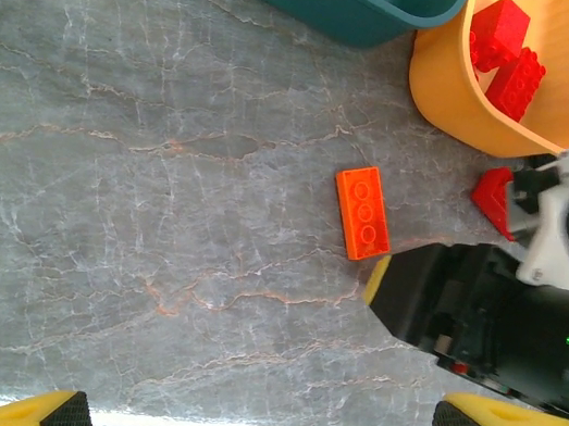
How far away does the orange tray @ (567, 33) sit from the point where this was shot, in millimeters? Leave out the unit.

374

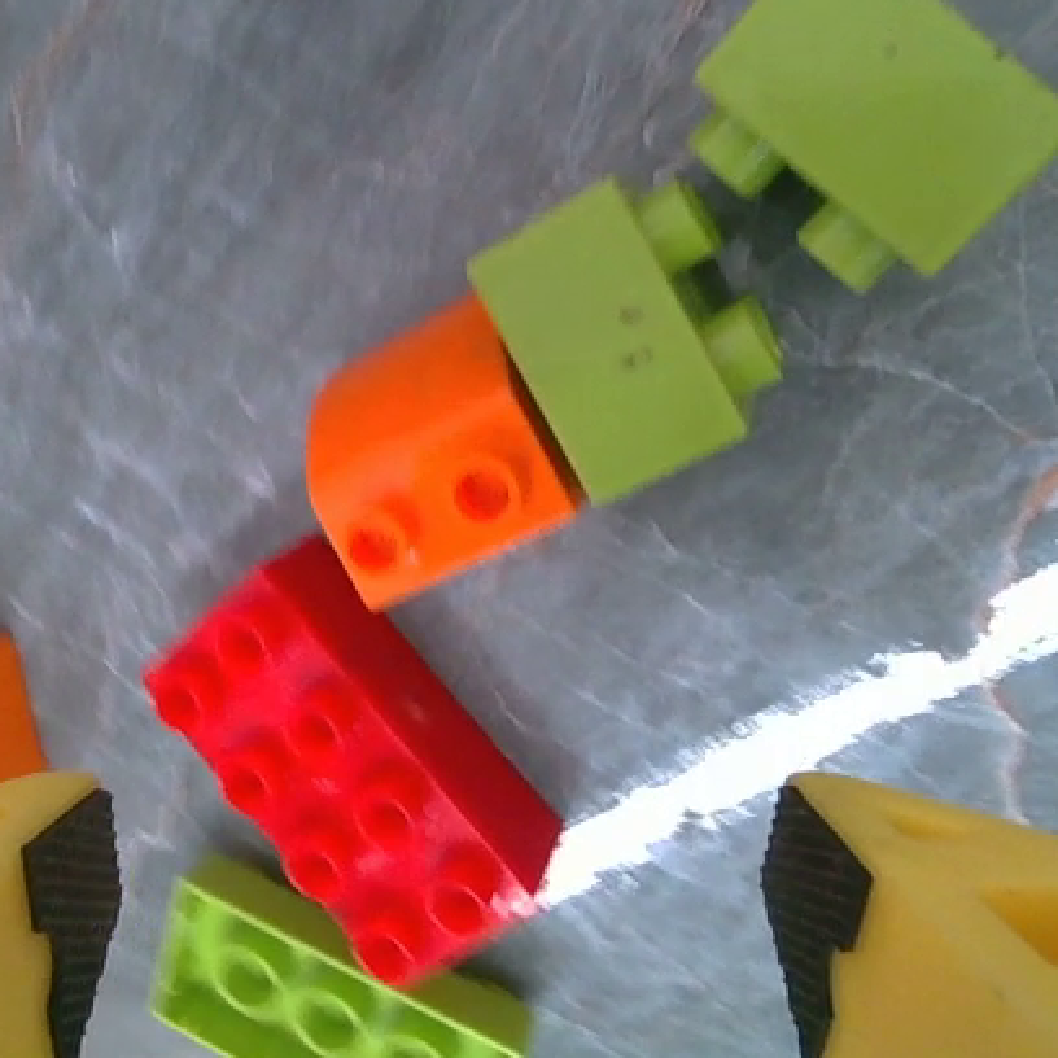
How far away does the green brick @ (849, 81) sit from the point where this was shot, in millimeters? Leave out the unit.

98

